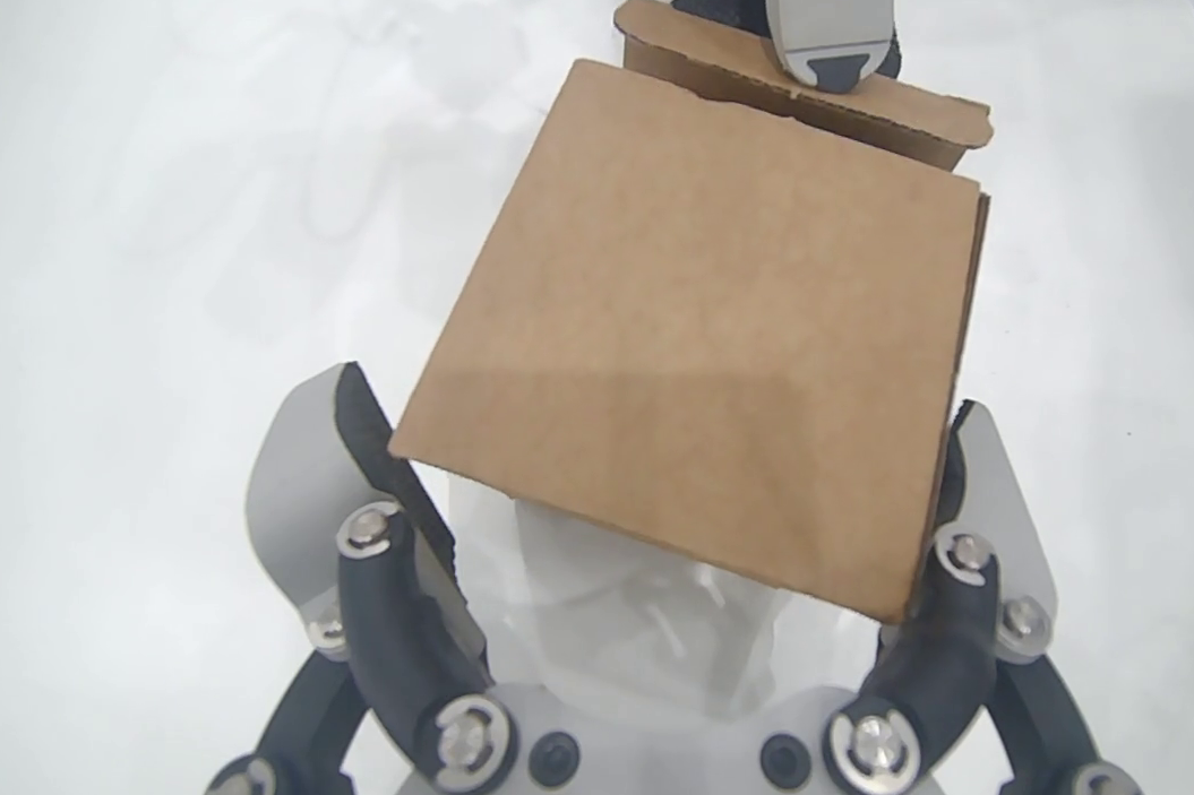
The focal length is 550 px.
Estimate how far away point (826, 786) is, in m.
0.055
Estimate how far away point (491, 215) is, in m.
0.182
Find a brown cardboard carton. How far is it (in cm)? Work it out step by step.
Pixel: (709, 303)
Edge pixels: (497, 223), (954, 370)
Apparent size = √((954 - 497)² + (370 - 223)²) = 480 px
Physical size ≈ 8.1 cm
Depth = focal length · physical size / apparent size = 550 · 8.1 / 480 = 9.3 cm
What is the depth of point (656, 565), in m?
0.153
